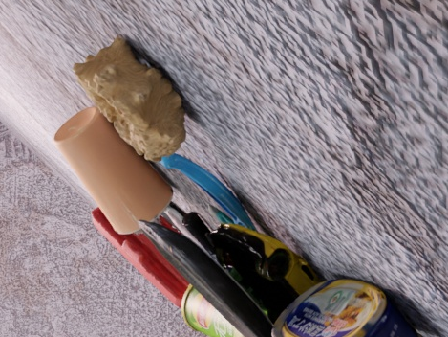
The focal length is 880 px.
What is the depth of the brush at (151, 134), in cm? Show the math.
Edges: (100, 50), (253, 230)
Physical size parallel to the image plane ≈ 17.3 cm
Size in pixels = sqrt((253 - 100)^2 + (230 - 50)^2) = 236 px
Distance from the camera = focal length * physical size / size in pixels = 880 * 17.3 / 236 = 64.5 cm
